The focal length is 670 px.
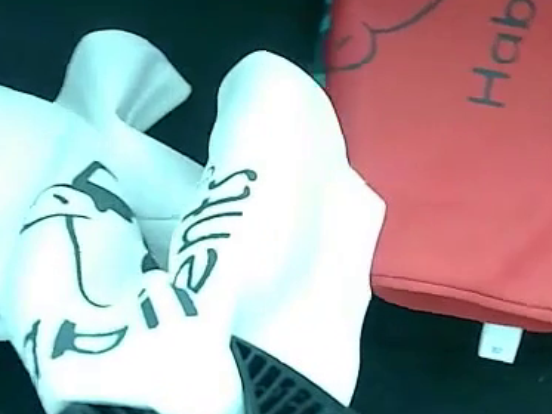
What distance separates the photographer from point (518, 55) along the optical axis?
0.997 ft

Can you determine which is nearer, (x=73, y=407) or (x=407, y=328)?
(x=73, y=407)

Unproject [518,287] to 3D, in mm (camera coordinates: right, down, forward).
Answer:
(97, 33, 276)

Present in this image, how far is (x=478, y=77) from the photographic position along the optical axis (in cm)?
30.0

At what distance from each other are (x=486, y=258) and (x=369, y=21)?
11.2 centimetres

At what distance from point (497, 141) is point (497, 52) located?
0.131 feet

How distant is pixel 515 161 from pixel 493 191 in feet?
0.057

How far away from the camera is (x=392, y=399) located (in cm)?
30.8

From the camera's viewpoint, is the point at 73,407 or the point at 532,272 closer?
the point at 73,407

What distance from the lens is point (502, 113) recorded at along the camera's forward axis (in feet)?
0.978

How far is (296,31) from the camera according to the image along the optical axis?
327mm

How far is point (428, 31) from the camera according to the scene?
30.0 cm

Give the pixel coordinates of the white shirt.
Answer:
(111,268)

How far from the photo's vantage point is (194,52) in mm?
320

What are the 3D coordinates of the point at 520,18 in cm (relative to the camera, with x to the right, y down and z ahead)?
(10.5, -8.1, 30.5)

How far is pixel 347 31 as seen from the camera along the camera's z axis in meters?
0.297
